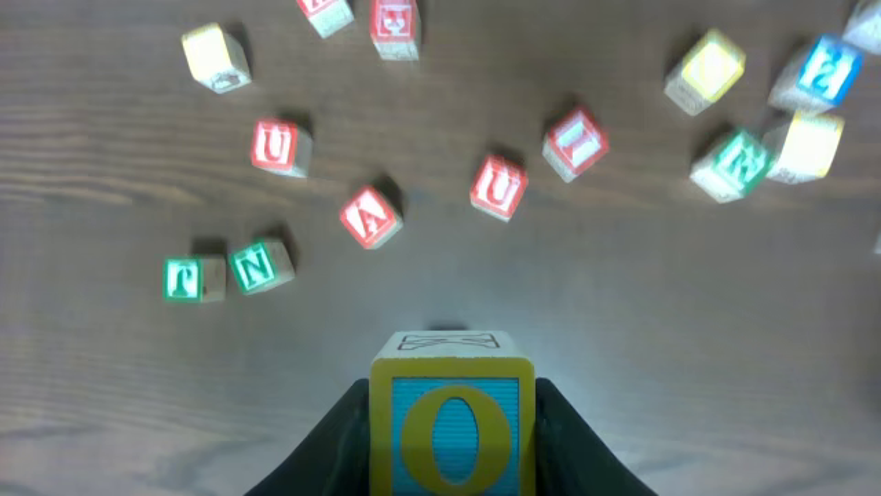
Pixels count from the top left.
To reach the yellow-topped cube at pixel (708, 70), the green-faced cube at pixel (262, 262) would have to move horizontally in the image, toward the right.
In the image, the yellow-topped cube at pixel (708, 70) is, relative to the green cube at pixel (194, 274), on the right.
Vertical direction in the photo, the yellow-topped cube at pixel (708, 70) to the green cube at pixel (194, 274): down.
